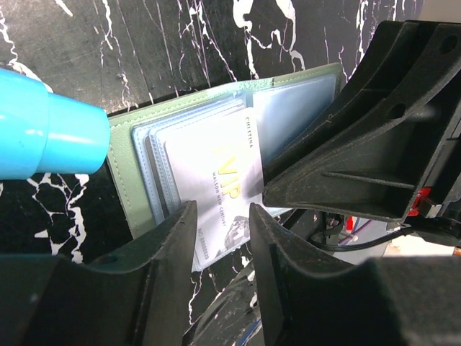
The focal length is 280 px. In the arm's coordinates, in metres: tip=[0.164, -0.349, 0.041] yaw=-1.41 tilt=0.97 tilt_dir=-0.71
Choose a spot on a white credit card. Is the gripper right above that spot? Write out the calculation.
White credit card: pixel (213, 154)
Where the gripper would land: (206, 203)
Offset right in the image ~ 0.004 m
Offset up in the image ~ 0.028 m
Image right, in the arm's axes = (cos(yaw), sin(yaw)) = (cos(-1.41), sin(-1.41)) = (0.160, -0.987)
Image up, in the arm's axes = (-sin(yaw), cos(yaw)) = (0.987, 0.160)
Move = offset right * image right + offset up * image up = 0.004 * (0.160, -0.987) + 0.028 * (0.987, 0.160) = (0.028, 0.001) m
Goal = tip + move = (0.164, -0.349) + (0.028, 0.001) = (0.192, -0.348) m
Distance to move = sqrt(0.028**2 + 0.001**2) = 0.028 m
Lined up (within 0.02 m)? 0.028 >= 0.02, so no
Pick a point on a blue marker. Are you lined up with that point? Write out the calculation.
Blue marker: pixel (52, 132)
Where the gripper would land: (206, 203)
Offset right in the image ~ -0.074 m
Offset up in the image ~ 0.050 m
Image right, in the arm's axes = (cos(yaw), sin(yaw)) = (cos(-1.41), sin(-1.41)) = (0.160, -0.987)
Image up, in the arm's axes = (-sin(yaw), cos(yaw)) = (0.987, 0.160)
Move = offset right * image right + offset up * image up = -0.074 * (0.160, -0.987) + 0.050 * (0.987, 0.160) = (0.038, 0.081) m
Goal = tip + move = (0.164, -0.349) + (0.038, 0.081) = (0.202, -0.268) m
Distance to move = sqrt(0.038**2 + 0.081**2) = 0.089 m
Lined up (within 0.02 m)? 0.089 >= 0.02, so no
